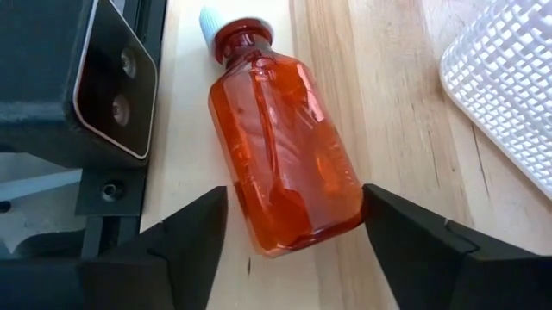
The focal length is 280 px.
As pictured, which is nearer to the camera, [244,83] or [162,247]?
[162,247]

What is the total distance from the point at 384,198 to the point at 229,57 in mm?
80

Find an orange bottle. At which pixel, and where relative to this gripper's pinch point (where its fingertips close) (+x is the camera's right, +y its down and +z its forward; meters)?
[280, 138], offset (-0.008, -0.024, -0.014)

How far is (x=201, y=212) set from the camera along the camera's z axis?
8.1 centimetres

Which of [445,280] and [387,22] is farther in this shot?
[387,22]

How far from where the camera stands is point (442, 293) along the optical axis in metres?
0.068

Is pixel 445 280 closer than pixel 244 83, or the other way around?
pixel 445 280

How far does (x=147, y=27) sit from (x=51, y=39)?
0.239ft

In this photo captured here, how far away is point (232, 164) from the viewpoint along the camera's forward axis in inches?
3.99

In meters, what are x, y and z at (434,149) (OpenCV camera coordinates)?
(0.076, -0.003, 0.130)

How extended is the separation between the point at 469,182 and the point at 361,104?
61 mm

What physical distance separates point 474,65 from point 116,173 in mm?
154

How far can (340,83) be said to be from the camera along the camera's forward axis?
137mm

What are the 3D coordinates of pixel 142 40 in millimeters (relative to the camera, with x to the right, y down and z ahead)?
(-62, -55, 132)

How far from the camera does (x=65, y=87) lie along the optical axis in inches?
2.74

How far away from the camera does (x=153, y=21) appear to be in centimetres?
13.7

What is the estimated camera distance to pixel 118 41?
0.089 meters

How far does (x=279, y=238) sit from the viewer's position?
0.298 feet
